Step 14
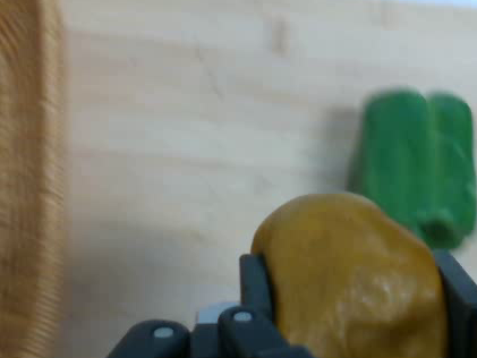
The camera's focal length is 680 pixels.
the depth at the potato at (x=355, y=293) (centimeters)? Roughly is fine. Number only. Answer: 16
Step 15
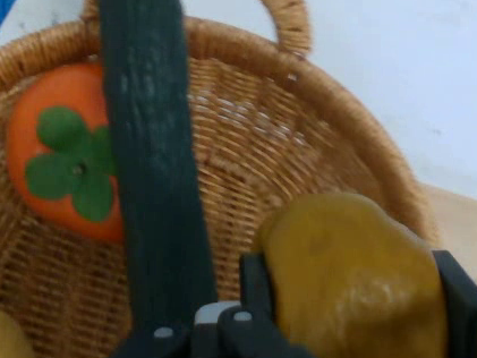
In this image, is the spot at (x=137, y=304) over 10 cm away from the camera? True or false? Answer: True.
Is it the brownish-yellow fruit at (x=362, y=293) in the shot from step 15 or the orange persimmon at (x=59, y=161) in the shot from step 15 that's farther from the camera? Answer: orange persimmon
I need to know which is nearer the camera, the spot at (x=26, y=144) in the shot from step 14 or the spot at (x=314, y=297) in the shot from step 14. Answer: spot at (x=314, y=297) in the shot from step 14
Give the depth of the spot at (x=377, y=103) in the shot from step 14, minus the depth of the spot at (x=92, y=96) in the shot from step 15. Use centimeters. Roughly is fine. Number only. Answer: 5
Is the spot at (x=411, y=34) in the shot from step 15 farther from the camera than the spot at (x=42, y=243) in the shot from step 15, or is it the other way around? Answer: spot at (x=411, y=34) in the shot from step 15
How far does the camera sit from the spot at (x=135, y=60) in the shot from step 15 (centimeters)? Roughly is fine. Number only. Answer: 26
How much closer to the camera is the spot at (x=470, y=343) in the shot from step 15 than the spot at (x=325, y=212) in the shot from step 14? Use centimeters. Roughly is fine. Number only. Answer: 3
